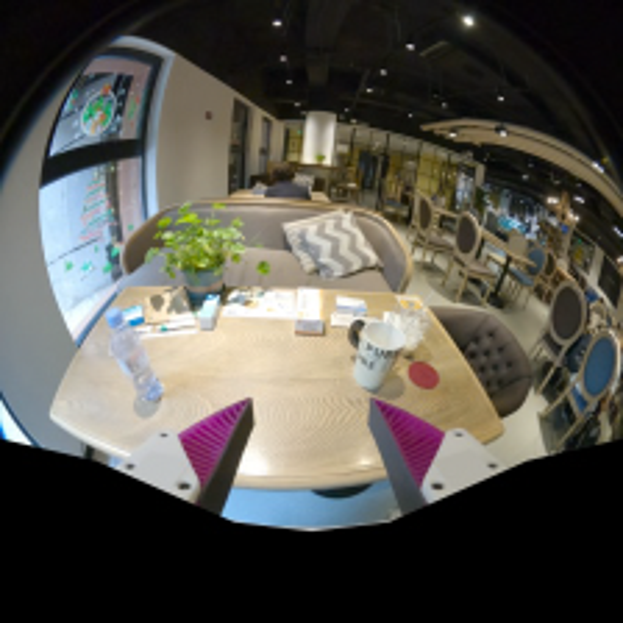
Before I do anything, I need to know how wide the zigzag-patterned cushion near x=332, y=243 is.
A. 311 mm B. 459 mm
B. 459 mm
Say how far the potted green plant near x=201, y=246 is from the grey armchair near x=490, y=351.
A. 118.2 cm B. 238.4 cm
A. 118.2 cm
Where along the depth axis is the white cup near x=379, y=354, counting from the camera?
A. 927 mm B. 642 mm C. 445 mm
C. 445 mm
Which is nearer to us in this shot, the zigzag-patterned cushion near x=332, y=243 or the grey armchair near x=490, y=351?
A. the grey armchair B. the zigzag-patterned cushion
A. the grey armchair
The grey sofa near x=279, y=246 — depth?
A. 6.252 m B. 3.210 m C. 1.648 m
C. 1.648 m
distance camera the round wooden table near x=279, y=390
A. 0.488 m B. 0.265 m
A. 0.488 m
